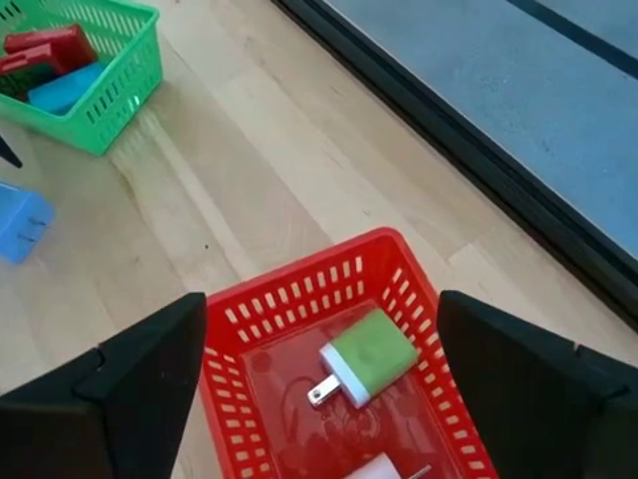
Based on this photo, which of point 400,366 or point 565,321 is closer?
point 400,366

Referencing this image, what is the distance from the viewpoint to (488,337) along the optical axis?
0.286 feet

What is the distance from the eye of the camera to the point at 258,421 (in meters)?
0.228

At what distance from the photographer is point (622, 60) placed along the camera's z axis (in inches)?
57.50

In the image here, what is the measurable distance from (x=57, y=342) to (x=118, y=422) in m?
0.236

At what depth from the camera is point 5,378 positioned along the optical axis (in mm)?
245

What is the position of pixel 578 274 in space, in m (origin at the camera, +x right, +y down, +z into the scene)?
(0.149, 0.020, 0.259)

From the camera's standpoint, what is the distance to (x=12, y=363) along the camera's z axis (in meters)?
0.248

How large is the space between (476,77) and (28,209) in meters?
1.467

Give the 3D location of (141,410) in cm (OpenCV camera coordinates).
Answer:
(-2.9, 2.8, 6.9)

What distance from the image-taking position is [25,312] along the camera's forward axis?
0.863ft

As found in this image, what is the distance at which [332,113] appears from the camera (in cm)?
32.4

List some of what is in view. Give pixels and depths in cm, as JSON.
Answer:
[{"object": "red basket", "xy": [286, 391], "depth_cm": 23.6}, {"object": "green basket", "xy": [61, 65], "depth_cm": 33.1}, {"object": "green-and-white plug", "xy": [367, 357], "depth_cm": 21.2}]

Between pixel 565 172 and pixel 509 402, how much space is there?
4.547 ft

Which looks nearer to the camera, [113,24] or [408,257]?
[408,257]

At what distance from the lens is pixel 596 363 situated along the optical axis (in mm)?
71

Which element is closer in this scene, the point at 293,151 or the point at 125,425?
the point at 125,425

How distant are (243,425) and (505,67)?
1568 millimetres
